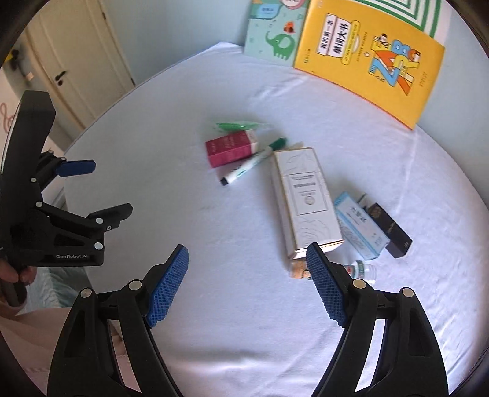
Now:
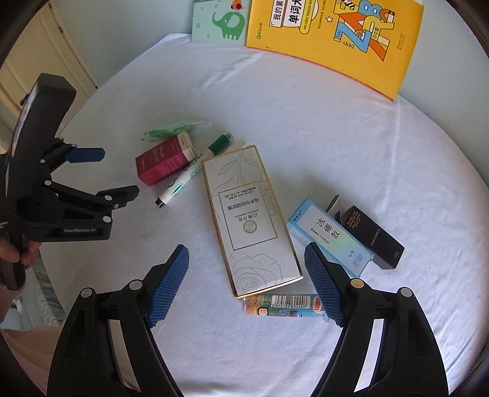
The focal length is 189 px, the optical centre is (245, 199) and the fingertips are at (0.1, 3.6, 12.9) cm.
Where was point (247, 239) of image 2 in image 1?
[307, 208]
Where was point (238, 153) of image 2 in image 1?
[300, 150]
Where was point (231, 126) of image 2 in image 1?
[286, 133]
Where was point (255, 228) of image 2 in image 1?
[313, 202]
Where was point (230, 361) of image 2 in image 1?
[267, 326]
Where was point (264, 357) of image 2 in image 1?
[297, 324]
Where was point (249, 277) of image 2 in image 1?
[307, 235]
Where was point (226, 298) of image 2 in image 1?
[275, 264]
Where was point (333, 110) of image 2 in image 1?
[364, 132]
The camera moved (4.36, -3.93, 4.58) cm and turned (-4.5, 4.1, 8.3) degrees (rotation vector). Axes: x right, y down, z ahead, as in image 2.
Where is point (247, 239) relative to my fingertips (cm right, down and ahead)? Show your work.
In image 1: (307, 208)
Lens distortion: small
Without the rotation = (307, 208) rotated by (4.5, -4.1, -8.3) degrees = (292, 185)
Parallax in y = 185 - 239 = -54 px
Pixels from centre = 185 - 199 = -14 px
Depth = (focal length · move down - pixels from centre · move ahead) / parallax = (189 · (-3.93) - (-14) · 4.58) / (-54) = (-742.77 - (-64.12)) / (-54) = -678.65 / (-54) = 12.6 cm
Right of the camera = (x - centre x) · depth / focal length = (247 - 245) · 12.6 / 189 = 0.1 cm
Down from the camera = (y - centre y) · depth / focal length = (239 - 199) · 12.6 / 189 = 2.7 cm
From the fingertips = (right, down, depth) - fingertips = (0.1, 2.7, 12.6) - (0.1, 3.6, 12.9) = (0.0, -0.9, -0.3) cm
Is that point where the fingertips would close? maybe
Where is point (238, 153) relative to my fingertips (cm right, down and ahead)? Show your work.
In image 1: (300, 150)
Lens distortion: too large to triangulate
Depth ≈ 15.2 cm
Right of the camera = (x - centre x) · depth / focal length = (238 - 245) · 15.2 / 189 = -0.6 cm
Down from the camera = (y - centre y) · depth / focal length = (153 - 199) · 15.2 / 189 = -3.7 cm
From the fingertips = (right, down, depth) - fingertips = (-0.6, -3.7, 15.2) - (0.1, 3.6, 12.9) = (-0.7, -7.3, 2.3) cm
Is that point where the fingertips would close? no
